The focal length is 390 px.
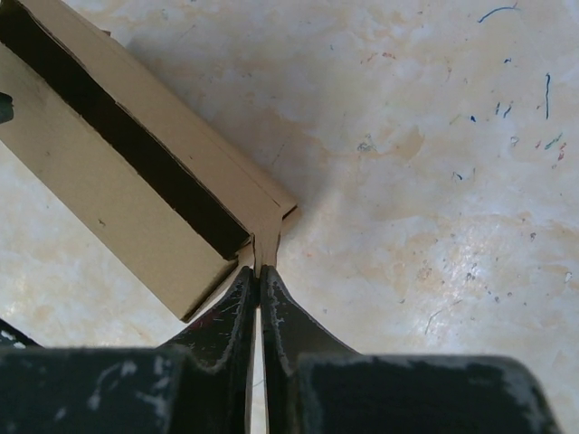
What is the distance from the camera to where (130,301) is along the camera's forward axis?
300 millimetres

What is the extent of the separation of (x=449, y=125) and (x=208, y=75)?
0.520ft

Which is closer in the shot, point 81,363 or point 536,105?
point 81,363

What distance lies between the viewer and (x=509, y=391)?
0.107 feet

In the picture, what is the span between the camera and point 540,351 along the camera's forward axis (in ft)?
0.783

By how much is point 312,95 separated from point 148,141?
11.3cm

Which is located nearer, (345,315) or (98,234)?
(98,234)

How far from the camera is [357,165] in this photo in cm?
25.0

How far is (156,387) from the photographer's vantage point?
0.031 meters

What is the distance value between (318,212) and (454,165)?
8.7cm

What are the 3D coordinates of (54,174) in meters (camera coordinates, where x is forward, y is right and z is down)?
(0.193, -0.120, -0.021)

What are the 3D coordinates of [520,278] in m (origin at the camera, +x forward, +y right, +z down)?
(0.237, 0.137, 0.037)

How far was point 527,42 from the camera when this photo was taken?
22.2 centimetres

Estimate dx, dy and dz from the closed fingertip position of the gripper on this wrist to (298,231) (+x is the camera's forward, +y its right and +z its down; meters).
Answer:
(0.115, 0.018, -0.011)

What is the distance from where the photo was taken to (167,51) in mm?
270

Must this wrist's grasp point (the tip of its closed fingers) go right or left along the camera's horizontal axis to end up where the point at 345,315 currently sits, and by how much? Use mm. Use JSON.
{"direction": "right", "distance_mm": 48}

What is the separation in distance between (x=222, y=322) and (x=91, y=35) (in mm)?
189

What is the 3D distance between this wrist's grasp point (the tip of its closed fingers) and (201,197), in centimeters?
5.5

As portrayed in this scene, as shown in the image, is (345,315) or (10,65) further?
(345,315)

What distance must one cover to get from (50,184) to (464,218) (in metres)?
0.234

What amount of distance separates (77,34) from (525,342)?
30.6cm

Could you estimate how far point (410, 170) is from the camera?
0.243 meters

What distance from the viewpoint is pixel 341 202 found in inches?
10.04

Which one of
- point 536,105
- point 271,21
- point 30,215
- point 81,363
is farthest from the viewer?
point 30,215

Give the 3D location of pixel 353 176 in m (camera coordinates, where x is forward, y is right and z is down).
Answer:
(0.251, 0.040, -0.026)

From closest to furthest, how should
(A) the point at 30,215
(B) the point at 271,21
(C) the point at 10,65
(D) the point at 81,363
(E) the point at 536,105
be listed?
(D) the point at 81,363, (C) the point at 10,65, (E) the point at 536,105, (B) the point at 271,21, (A) the point at 30,215

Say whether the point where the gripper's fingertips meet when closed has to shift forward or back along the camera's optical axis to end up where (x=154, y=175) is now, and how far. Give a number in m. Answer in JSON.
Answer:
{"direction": "forward", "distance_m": 0.029}
